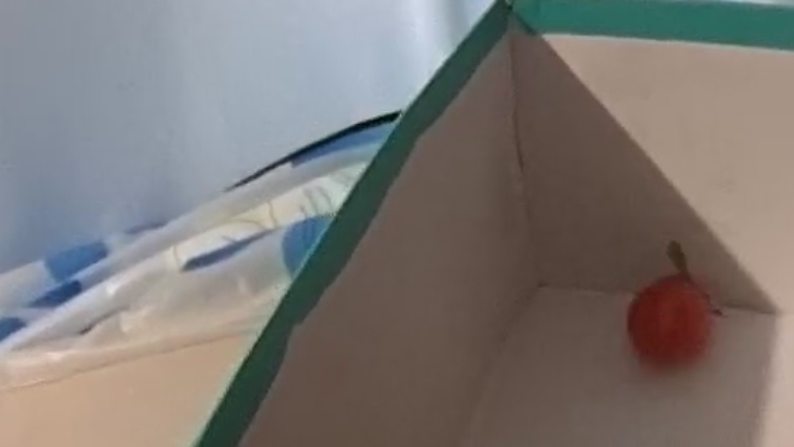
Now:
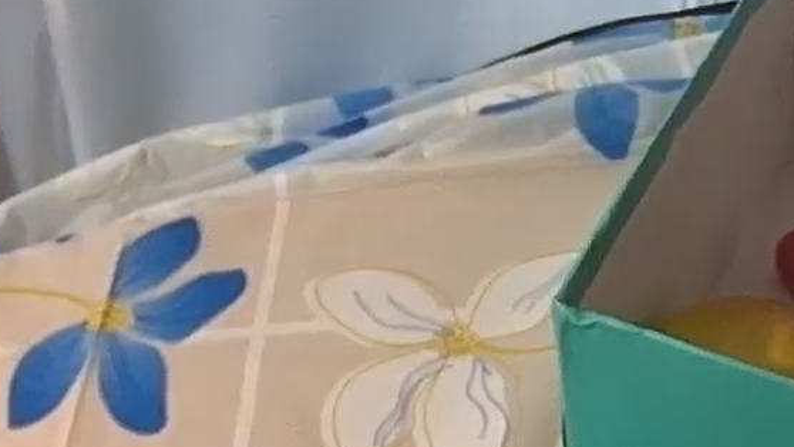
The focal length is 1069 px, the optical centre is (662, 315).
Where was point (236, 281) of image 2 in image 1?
out of view
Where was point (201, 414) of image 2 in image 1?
out of view
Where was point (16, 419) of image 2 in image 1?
out of view
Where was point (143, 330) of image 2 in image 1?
out of view
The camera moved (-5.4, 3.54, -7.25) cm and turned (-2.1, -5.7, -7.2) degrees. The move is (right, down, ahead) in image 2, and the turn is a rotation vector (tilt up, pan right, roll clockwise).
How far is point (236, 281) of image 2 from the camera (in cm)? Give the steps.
Same point in image 1: out of view, so can't triangulate
Estimated depth ~ 38.3 cm
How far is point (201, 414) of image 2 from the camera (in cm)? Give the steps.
Same point in image 1: out of view, so can't triangulate
Estimated depth ~ 33.8 cm
